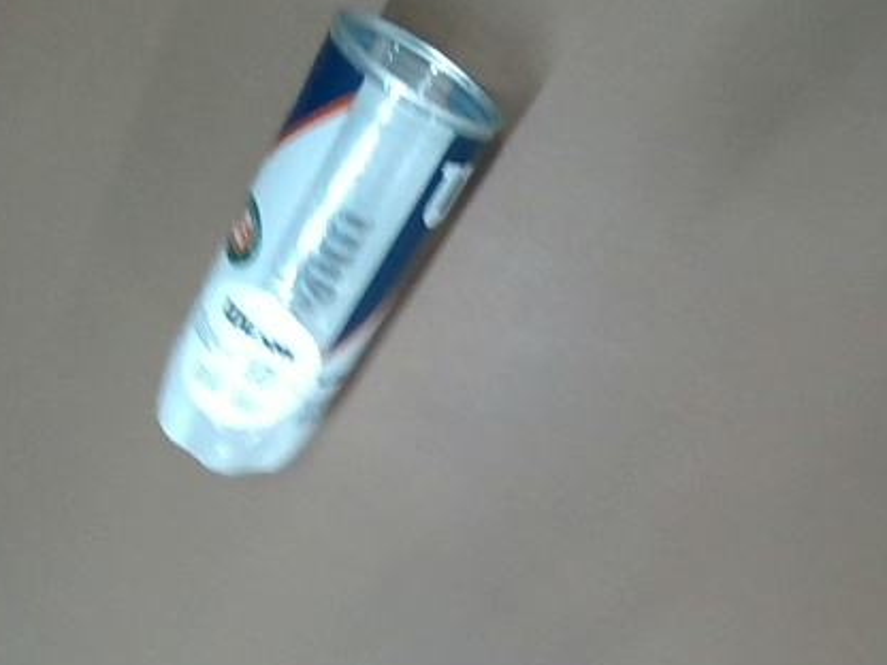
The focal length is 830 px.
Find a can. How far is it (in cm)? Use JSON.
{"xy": [389, 126], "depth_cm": 30.1}
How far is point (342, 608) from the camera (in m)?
0.505
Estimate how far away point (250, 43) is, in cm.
37.2
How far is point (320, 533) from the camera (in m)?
0.484
